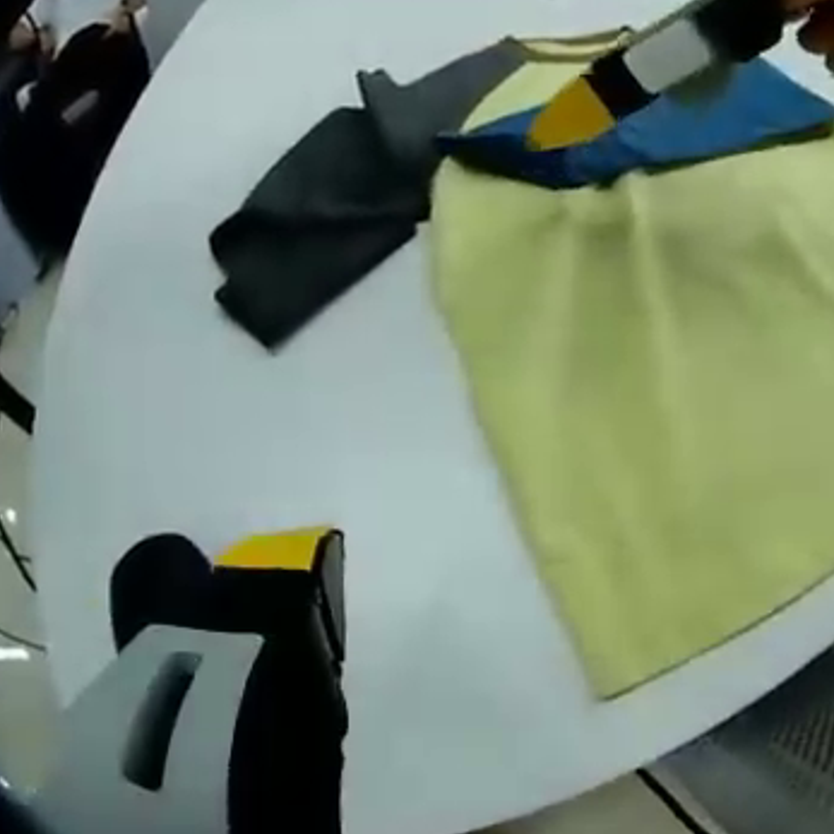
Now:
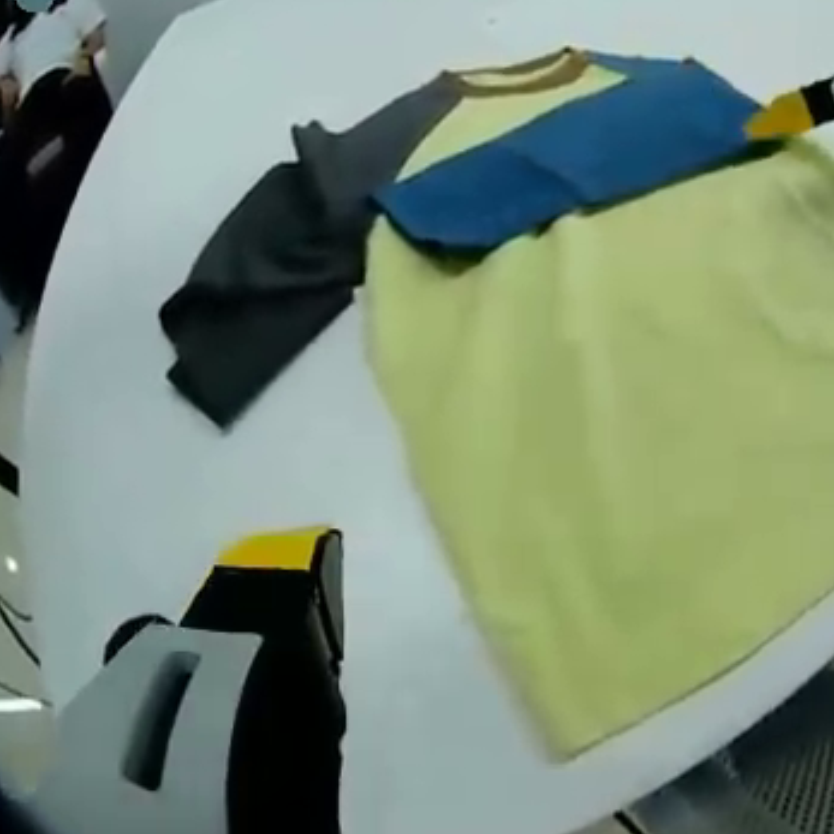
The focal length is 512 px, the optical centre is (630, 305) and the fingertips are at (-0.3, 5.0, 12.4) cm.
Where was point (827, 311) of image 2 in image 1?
out of view
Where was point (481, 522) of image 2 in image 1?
[542, 452]
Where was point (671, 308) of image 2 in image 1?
[729, 267]
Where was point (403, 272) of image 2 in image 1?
[470, 210]
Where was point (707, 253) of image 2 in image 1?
[761, 220]
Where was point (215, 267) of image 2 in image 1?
[272, 196]
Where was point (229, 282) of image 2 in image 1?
[287, 210]
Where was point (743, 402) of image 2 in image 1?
[795, 358]
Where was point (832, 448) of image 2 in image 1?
out of view
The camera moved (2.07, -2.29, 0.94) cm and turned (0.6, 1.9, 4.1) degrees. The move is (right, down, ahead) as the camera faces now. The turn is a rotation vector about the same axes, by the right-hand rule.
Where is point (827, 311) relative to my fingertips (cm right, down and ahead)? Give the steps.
Match in image 1: out of view, so can't triangulate
Depth by eye ≈ 26.9 cm
Right of the camera ≈ 10.9 cm
Down from the camera ≈ 0.3 cm
From the fingertips = (right, down, depth) - fingertips = (10.9, 0.3, 26.9) - (-0.3, 5.0, 12.4) = (11.2, -4.7, 14.5) cm
If I closed now, would that point be between the fingertips? no
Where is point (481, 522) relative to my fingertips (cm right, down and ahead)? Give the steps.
Match in image 1: (542, 452)
Lens distortion: too large to triangulate
Depth by eye ≈ 17.8 cm
Right of the camera ≈ -5.7 cm
Down from the camera ≈ 8.4 cm
From the fingertips = (right, down, depth) - fingertips = (-5.7, 8.4, 17.8) - (-0.3, 5.0, 12.4) = (-5.4, 3.4, 5.4) cm
If I closed now, would that point be between the fingertips? no
